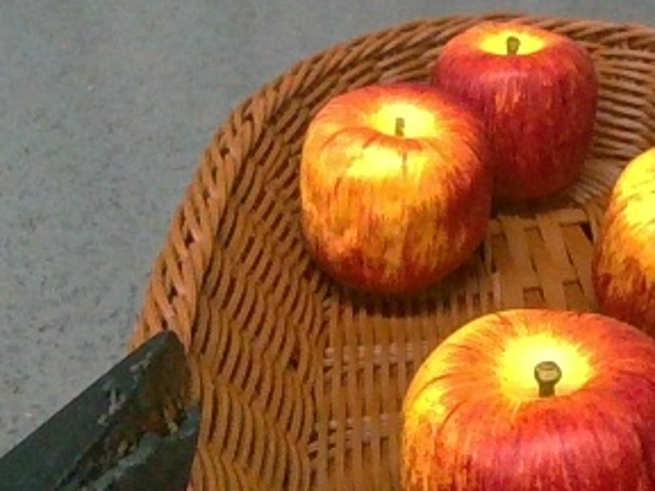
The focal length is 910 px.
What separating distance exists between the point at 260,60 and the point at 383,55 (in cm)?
16.3

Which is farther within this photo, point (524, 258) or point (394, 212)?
point (524, 258)

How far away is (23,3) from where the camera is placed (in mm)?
644

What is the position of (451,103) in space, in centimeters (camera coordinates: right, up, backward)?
(4.4, 5.0, -31.5)

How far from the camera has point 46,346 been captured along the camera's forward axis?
0.347 metres

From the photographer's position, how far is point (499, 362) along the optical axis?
0.215 meters

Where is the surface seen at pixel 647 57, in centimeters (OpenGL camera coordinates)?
(14.2, 8.3, -38.4)

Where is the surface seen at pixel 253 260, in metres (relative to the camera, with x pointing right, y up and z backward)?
(-0.023, -0.004, -0.305)

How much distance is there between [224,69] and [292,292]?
250 mm

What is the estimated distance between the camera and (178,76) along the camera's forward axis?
52.7 centimetres

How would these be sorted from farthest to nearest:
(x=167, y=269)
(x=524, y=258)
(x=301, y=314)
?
(x=524, y=258) → (x=301, y=314) → (x=167, y=269)

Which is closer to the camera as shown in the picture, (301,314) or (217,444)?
(217,444)

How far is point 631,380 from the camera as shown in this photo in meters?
0.203

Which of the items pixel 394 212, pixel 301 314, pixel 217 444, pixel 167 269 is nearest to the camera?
pixel 217 444

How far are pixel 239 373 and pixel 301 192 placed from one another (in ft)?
0.247

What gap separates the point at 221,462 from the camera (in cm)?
23.1

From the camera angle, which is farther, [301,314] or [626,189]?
[301,314]

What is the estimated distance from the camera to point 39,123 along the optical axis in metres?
0.489

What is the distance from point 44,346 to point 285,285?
94 millimetres

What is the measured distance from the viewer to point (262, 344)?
28.6 centimetres

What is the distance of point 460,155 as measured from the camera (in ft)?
0.976

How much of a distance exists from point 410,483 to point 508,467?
28mm

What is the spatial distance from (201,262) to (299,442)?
6.0 centimetres
